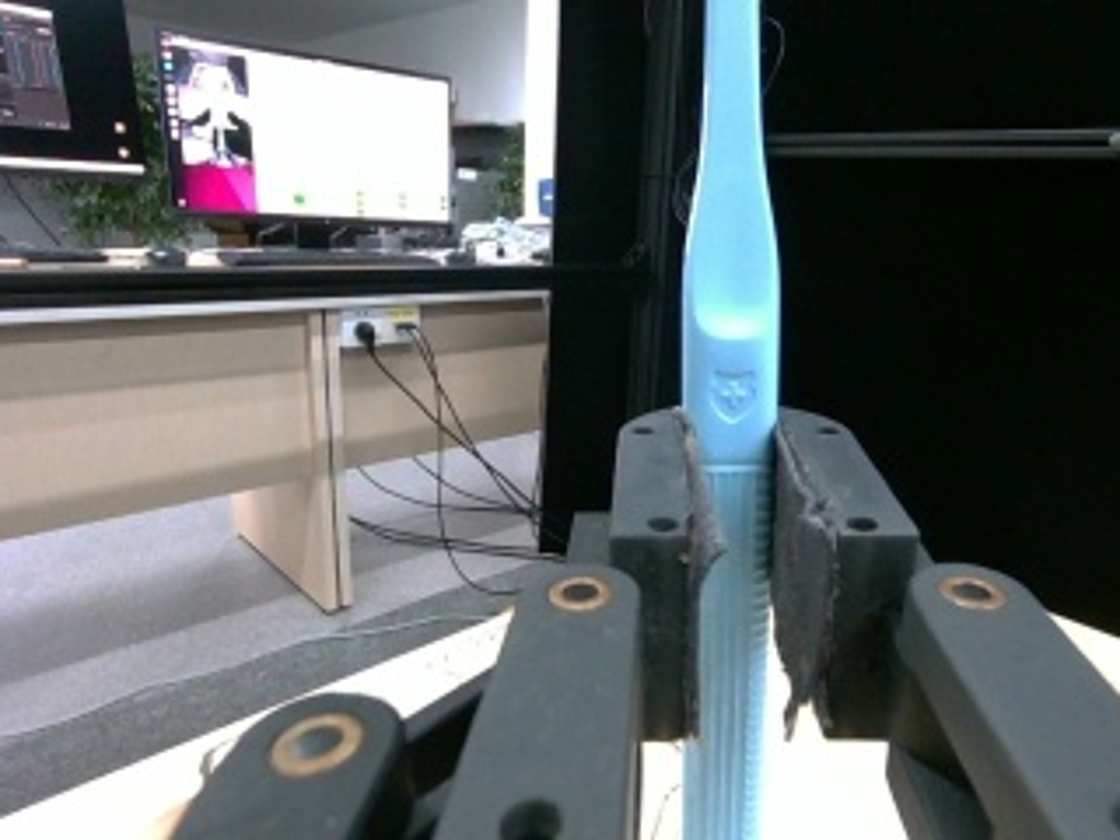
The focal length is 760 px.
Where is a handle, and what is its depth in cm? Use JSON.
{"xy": [726, 435], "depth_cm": 9.9}
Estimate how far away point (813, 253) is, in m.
1.238
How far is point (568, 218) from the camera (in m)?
1.298
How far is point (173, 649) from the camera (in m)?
1.477
